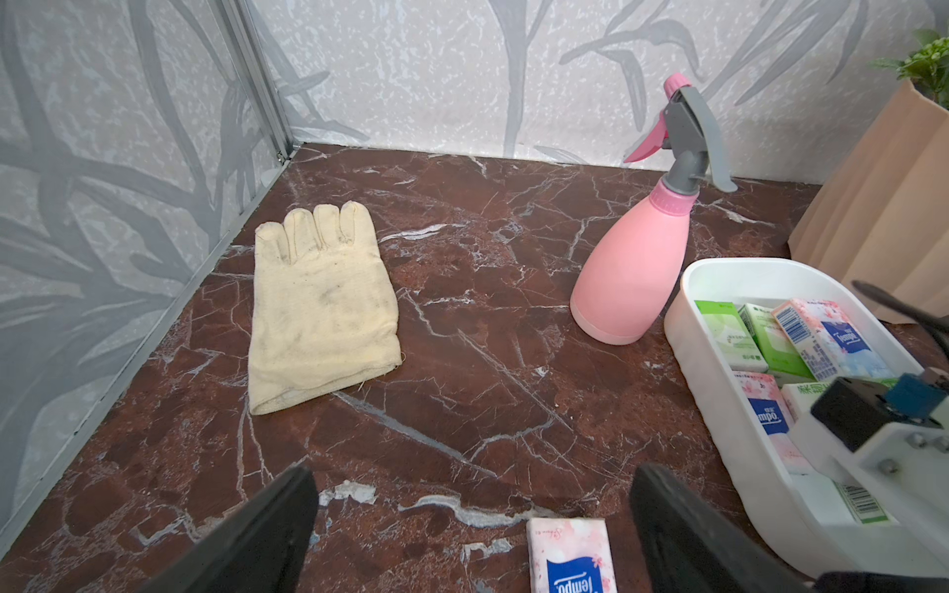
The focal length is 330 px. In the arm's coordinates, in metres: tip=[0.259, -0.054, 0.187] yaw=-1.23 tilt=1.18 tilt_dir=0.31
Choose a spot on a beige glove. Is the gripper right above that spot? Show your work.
Beige glove: pixel (324, 342)
Spot straight below the gripper: (455, 549)
Offset right in the picture ≈ -0.130 m
Offset up in the picture ≈ 0.151 m
Picture right, in the arm's axes = (cos(yaw), sin(yaw)) = (cos(-1.23), sin(-1.23)) = (0.334, -0.942)
Picture up, in the arm's axes = (-sin(yaw), cos(yaw)) = (0.942, 0.334)
Move = offset right * picture right + offset up * picture up = -0.130 * (0.334, -0.942) + 0.151 * (0.942, 0.334) = (0.099, 0.173) m
Goal = tip + move = (0.259, -0.054) + (0.099, 0.173) = (0.358, 0.119) m
Length of the move = sqrt(0.099^2 + 0.173^2) = 0.199 m
Lined up (within 0.02 m)? 0.199 >= 0.02, so no
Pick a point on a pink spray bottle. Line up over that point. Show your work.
Pink spray bottle: pixel (624, 287)
Spot straight below the gripper: (455, 549)
Offset right in the picture ≈ 0.140 m
Offset up in the picture ≈ 0.167 m
Picture right, in the arm's axes = (cos(yaw), sin(yaw)) = (cos(-1.23), sin(-1.23)) = (0.334, -0.942)
Picture up, in the arm's axes = (-sin(yaw), cos(yaw)) = (0.942, 0.334)
Move = offset right * picture right + offset up * picture up = 0.140 * (0.334, -0.942) + 0.167 * (0.942, 0.334) = (0.204, -0.076) m
Goal = tip + move = (0.259, -0.054) + (0.204, -0.076) = (0.463, -0.130) m
Length of the move = sqrt(0.204^2 + (-0.076)^2) = 0.218 m
Lined up to begin with (within 0.02 m)? 0.218 >= 0.02, so no
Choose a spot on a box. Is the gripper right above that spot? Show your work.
Box: pixel (789, 369)
Spot straight below the gripper: (455, 549)
Offset right in the picture ≈ 0.295 m
Offset up in the picture ≈ 0.120 m
Picture right, in the arm's axes = (cos(yaw), sin(yaw)) = (cos(-1.23), sin(-1.23)) = (0.334, -0.942)
Picture up, in the arm's axes = (-sin(yaw), cos(yaw)) = (0.942, 0.334)
Move = offset right * picture right + offset up * picture up = 0.295 * (0.334, -0.942) + 0.120 * (0.942, 0.334) = (0.212, -0.238) m
Goal = tip + move = (0.259, -0.054) + (0.212, -0.238) = (0.471, -0.292) m
Length of the move = sqrt(0.212^2 + (-0.238)^2) = 0.319 m
Lined up (within 0.02 m)? 0.319 >= 0.02, so no
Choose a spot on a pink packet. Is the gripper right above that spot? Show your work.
Pink packet: pixel (759, 386)
Spot straight below the gripper: (455, 549)
Offset right in the picture ≈ 0.256 m
Offset up in the picture ≈ 0.103 m
Picture right, in the arm's axes = (cos(yaw), sin(yaw)) = (cos(-1.23), sin(-1.23)) = (0.334, -0.942)
Picture up, in the arm's axes = (-sin(yaw), cos(yaw)) = (0.942, 0.334)
Move = offset right * picture right + offset up * picture up = 0.256 * (0.334, -0.942) + 0.103 * (0.942, 0.334) = (0.183, -0.207) m
Goal = tip + move = (0.259, -0.054) + (0.183, -0.207) = (0.442, -0.261) m
Length of the move = sqrt(0.183^2 + (-0.207)^2) = 0.276 m
Lined up (within 0.02 m)? 0.276 >= 0.02, so no
